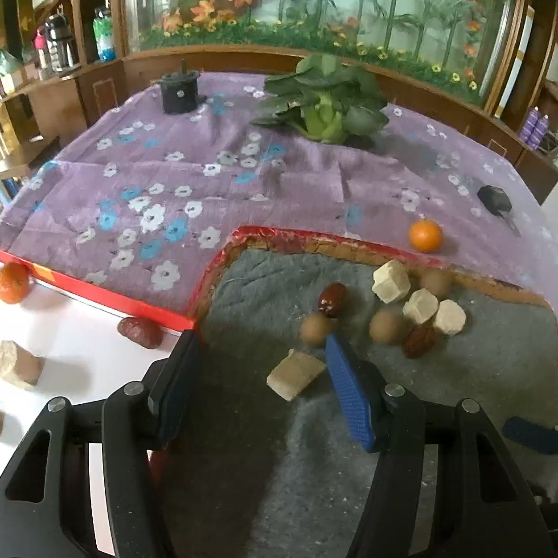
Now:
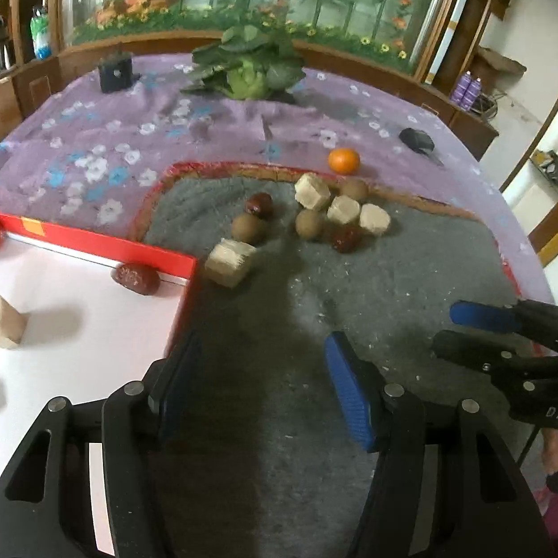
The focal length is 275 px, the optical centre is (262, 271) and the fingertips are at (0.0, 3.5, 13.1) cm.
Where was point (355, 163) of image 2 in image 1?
[438, 241]
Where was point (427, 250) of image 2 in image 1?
[493, 349]
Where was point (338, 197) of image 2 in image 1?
[417, 292]
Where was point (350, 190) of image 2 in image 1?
[431, 281]
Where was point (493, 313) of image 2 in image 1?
[543, 432]
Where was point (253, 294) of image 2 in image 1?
[313, 405]
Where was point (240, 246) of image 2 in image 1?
[309, 362]
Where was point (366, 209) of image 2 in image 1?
[444, 307]
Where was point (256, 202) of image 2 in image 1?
[330, 296]
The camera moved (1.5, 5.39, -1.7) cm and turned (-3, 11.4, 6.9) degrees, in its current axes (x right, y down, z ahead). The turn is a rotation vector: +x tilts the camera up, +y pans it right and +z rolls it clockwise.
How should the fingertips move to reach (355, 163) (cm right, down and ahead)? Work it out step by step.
Same point in image 1: (438, 241)
Lens distortion: too large to triangulate
Depth: about 25.0 cm
Right of the camera: about 9.3 cm
Down from the camera: about -10.8 cm
From the fingertips = (right, down, depth) - fingertips = (9.3, -10.8, 25.0) - (0.0, 3.5, 13.1) = (9.3, -14.3, 11.9) cm
Between the fingers? no
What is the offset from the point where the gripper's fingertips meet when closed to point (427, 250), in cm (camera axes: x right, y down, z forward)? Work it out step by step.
Same point in image 1: (493, 349)
Lens distortion: too large to triangulate
Depth: about 22.4 cm
Right of the camera: about 15.4 cm
Down from the camera: about -1.9 cm
From the fingertips = (right, down, depth) - fingertips = (15.4, -1.9, 22.4) - (0.0, 3.5, 13.1) = (15.4, -5.4, 9.3) cm
Between the fingers? no
